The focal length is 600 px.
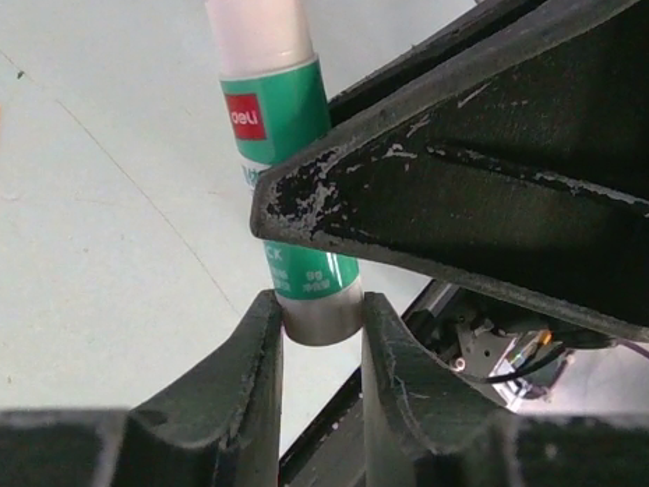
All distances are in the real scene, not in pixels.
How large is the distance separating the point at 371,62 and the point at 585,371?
374 mm

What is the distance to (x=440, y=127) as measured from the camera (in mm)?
107

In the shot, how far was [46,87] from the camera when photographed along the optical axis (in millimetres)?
388

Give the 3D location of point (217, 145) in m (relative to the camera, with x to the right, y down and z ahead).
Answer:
(-0.079, -0.072, 0.443)

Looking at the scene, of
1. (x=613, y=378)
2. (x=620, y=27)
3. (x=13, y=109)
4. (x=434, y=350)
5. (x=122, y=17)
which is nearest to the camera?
(x=620, y=27)

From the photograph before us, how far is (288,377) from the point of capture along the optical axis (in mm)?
436

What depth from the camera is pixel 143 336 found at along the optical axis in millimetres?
389

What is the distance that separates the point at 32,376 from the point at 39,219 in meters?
0.09

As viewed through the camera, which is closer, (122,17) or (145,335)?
(145,335)

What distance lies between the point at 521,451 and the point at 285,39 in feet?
0.28

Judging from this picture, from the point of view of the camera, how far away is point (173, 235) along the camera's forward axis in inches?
16.26

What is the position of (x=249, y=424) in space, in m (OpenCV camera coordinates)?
(-0.010, 0.024, 0.082)

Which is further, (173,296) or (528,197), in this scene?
(173,296)

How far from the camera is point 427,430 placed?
7.0 cm

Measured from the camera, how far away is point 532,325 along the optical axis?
53.4 cm

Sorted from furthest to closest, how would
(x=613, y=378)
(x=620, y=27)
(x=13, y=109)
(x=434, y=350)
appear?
1. (x=613, y=378)
2. (x=434, y=350)
3. (x=13, y=109)
4. (x=620, y=27)

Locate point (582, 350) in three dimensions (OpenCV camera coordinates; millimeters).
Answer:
(263, 109, 607)

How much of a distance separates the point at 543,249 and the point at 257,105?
61mm

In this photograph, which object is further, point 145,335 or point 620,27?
point 145,335

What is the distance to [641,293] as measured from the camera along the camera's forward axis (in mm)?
110

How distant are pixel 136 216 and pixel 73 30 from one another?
0.441 feet

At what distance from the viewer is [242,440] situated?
7.7 cm

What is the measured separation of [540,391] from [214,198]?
35.3 centimetres
